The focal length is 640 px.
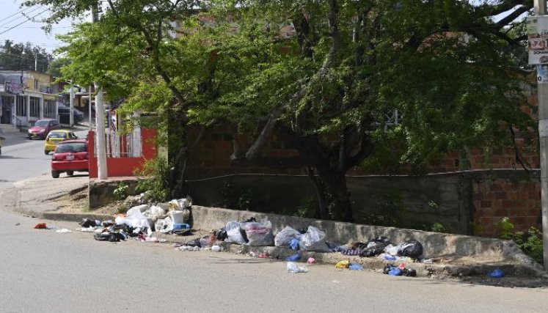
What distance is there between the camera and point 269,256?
10.7 metres

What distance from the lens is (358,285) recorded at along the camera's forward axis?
8.30 m

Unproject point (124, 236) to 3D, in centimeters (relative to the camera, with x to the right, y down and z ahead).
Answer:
(-294, 157, 1259)

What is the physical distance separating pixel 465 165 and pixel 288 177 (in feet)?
16.1

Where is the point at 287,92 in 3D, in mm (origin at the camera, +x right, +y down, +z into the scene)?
(223, -1077, 10828)

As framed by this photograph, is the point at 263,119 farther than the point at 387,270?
Yes

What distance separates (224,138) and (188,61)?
313 cm

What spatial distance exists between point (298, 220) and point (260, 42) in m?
3.52

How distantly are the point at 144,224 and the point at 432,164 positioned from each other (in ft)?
21.5

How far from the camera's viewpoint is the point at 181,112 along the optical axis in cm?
1402

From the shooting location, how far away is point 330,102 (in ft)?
37.2

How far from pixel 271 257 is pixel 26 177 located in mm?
19533

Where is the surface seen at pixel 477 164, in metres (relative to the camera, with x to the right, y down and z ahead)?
(4.58, 0.18, 14.46)

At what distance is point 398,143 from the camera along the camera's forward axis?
445 inches

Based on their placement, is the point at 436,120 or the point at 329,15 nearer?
the point at 436,120

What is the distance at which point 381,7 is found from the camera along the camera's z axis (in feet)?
35.6

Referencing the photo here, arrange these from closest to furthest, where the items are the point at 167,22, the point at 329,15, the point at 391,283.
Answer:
1. the point at 391,283
2. the point at 329,15
3. the point at 167,22

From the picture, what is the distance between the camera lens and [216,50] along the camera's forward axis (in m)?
13.1

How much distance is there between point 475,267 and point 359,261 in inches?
67.7

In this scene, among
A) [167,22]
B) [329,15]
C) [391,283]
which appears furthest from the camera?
[167,22]

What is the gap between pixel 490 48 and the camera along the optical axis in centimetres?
1037

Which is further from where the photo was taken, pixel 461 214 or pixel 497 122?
pixel 461 214

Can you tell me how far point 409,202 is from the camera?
14.5m
